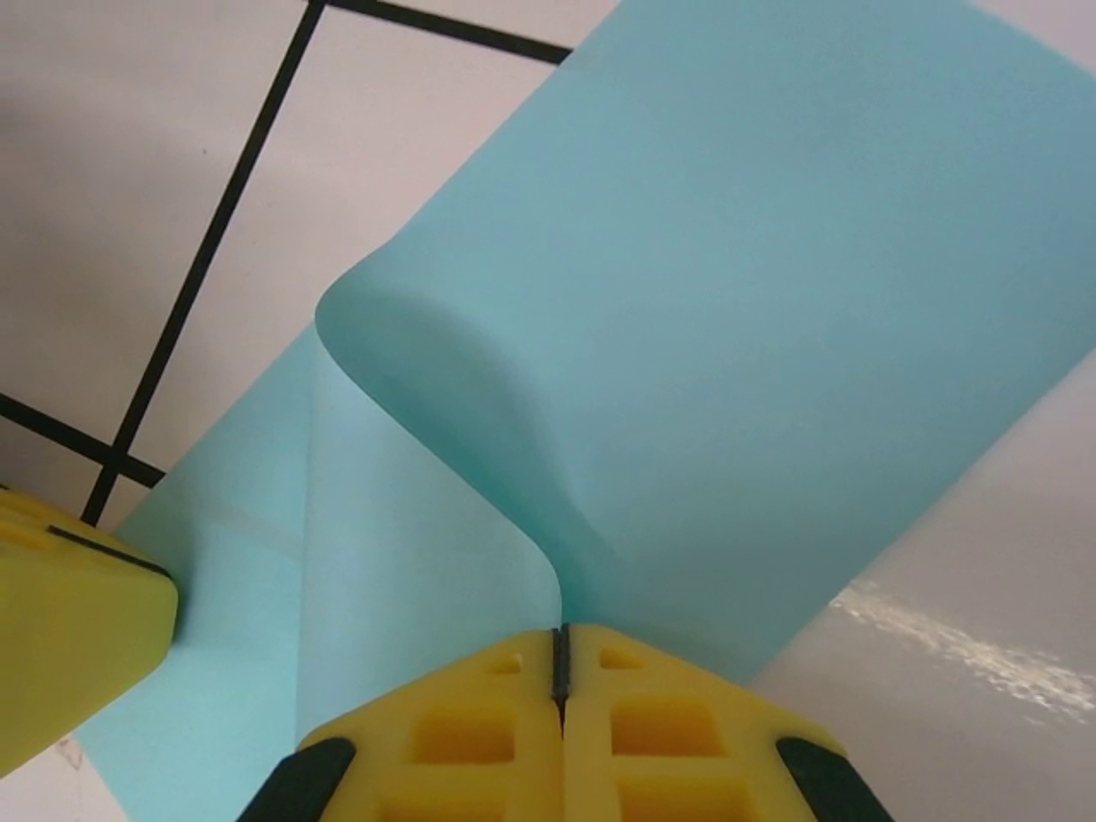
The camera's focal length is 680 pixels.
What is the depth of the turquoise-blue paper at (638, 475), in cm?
11.4
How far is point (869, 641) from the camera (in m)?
0.100
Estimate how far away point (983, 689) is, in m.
0.097
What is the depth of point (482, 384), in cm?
11.6
